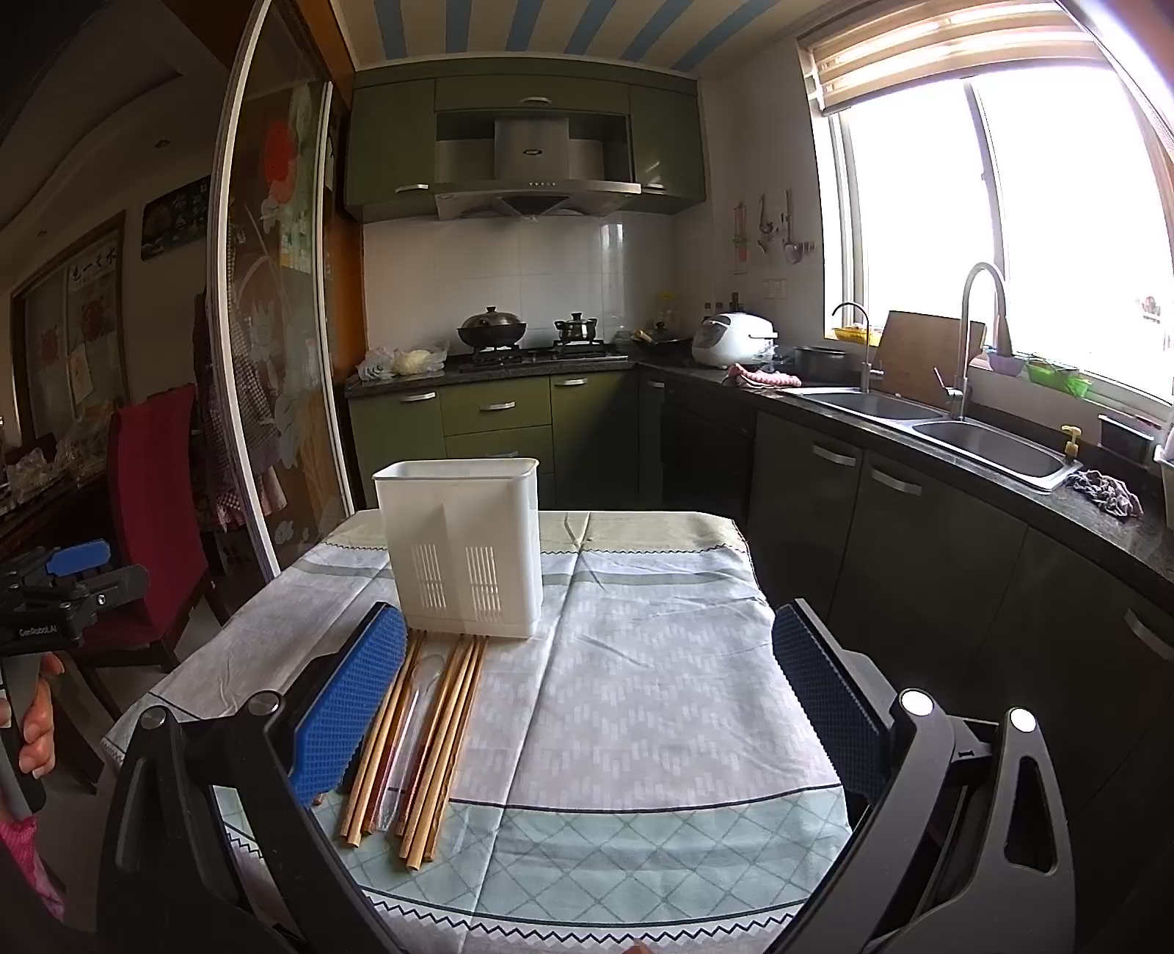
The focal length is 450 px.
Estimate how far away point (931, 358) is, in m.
1.008
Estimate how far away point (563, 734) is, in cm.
29.9
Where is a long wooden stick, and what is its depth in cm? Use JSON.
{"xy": [450, 770], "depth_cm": 26.2}
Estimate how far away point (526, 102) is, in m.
1.546
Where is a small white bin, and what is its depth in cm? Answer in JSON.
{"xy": [458, 521], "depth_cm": 36.7}
